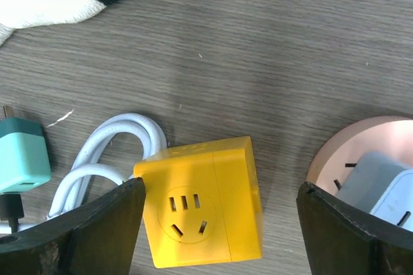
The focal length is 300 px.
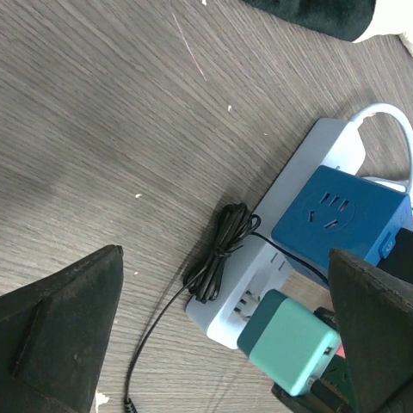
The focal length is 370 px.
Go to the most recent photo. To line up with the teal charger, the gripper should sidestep right.
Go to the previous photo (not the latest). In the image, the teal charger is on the left.
